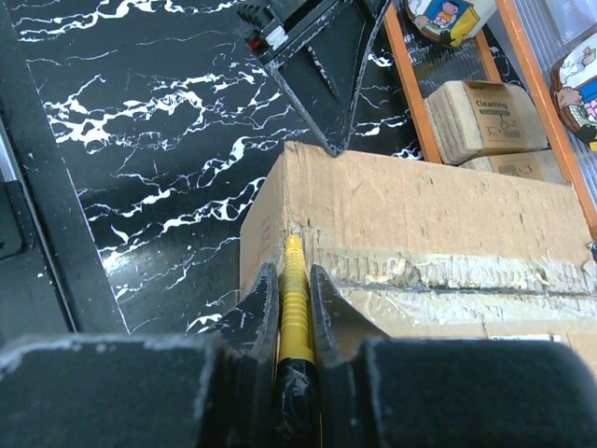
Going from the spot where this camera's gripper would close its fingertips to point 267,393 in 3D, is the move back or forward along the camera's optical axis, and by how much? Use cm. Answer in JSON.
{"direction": "back", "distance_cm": 8.2}

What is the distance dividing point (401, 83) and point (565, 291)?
0.382 m

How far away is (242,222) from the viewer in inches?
15.97

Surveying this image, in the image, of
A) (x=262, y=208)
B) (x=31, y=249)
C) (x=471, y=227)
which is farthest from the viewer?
(x=31, y=249)

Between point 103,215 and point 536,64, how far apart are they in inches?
19.11

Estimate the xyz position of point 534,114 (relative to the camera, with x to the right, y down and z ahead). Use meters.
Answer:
(0.322, -0.157, 0.500)

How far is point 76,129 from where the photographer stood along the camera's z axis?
14.95 inches

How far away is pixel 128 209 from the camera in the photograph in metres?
0.373

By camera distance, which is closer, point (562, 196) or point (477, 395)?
point (477, 395)

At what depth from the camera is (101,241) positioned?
357 mm

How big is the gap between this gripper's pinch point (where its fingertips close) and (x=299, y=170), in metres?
0.098

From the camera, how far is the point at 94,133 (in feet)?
1.259

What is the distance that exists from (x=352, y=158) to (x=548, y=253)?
16.7 centimetres

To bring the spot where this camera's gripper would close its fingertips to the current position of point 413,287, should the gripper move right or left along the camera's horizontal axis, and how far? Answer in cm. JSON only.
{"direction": "right", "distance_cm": 7.2}

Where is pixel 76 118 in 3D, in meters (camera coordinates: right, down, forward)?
(-0.239, -0.116, 0.382)

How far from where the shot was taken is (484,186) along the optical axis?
27.6 centimetres

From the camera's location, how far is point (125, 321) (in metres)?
0.344

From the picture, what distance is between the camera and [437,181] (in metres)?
0.263

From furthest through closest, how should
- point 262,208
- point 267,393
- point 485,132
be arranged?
point 485,132
point 262,208
point 267,393

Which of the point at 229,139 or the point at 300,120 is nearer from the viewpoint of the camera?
the point at 229,139

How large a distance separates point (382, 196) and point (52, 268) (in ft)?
1.021

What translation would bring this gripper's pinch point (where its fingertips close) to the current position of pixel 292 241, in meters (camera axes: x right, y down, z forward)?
(-0.003, -0.013, 0.016)

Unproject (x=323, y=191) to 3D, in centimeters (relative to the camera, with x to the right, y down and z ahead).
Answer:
(1.3, -2.3, 23.2)

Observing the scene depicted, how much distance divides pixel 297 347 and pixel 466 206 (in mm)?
209

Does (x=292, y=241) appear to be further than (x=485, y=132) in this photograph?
No

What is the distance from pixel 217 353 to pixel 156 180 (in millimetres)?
386

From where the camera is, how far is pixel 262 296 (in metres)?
0.106
